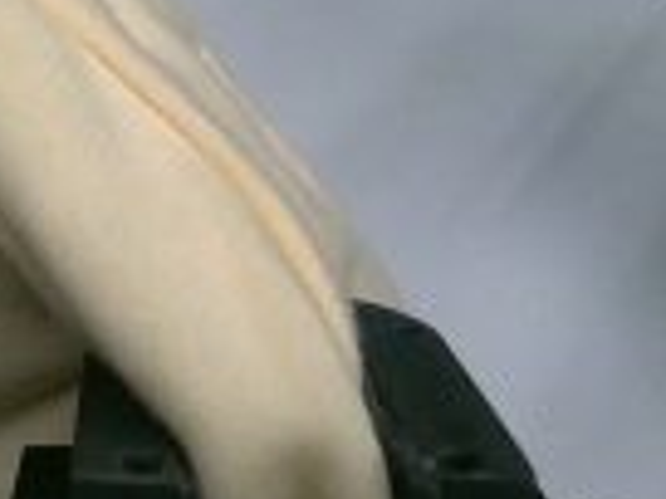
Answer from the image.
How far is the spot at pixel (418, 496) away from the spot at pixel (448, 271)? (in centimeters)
34.4 cm
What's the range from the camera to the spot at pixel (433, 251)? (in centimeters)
42.5 cm
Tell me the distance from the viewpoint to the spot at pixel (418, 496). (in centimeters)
8.0 cm
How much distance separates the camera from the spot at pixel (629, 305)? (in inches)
17.7 in
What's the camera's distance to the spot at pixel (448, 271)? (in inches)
16.7 in
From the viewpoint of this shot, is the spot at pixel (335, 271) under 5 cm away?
no
